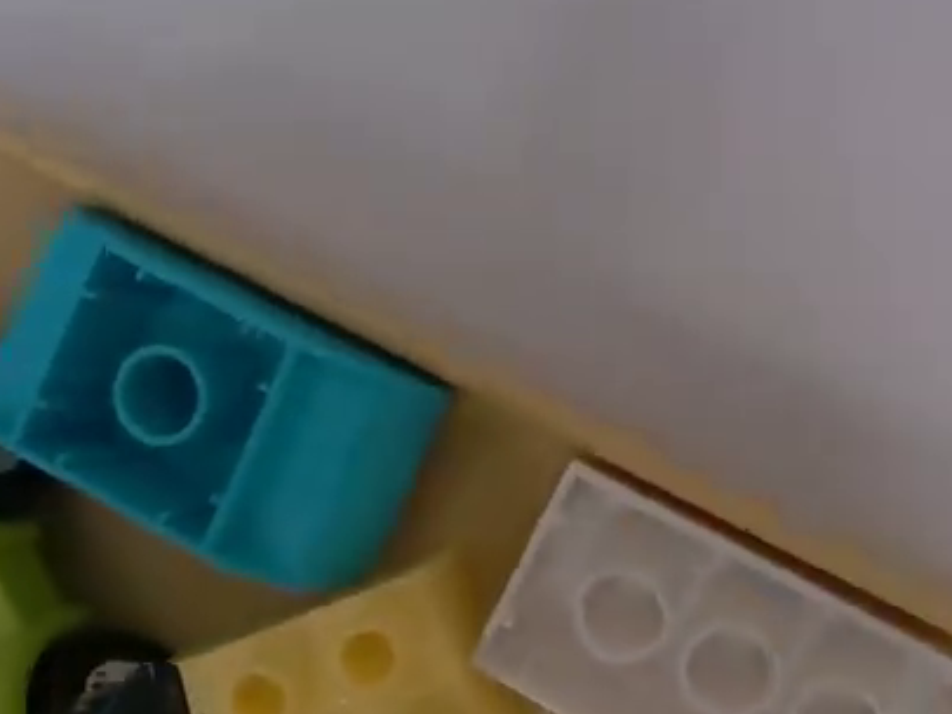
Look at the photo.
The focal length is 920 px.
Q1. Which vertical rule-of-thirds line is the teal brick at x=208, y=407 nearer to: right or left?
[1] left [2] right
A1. [1] left

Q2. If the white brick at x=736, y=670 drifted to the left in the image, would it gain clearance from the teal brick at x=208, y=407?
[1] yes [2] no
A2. [2] no

